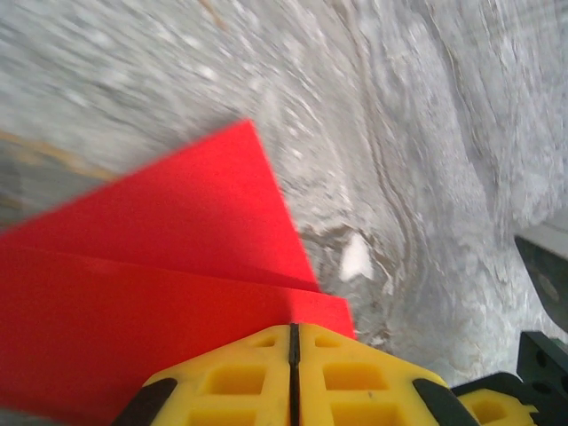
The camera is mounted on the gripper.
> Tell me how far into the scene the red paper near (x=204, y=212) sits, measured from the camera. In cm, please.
8.0
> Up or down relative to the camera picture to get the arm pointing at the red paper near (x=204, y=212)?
up
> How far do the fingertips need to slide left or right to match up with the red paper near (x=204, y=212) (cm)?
left 2.1
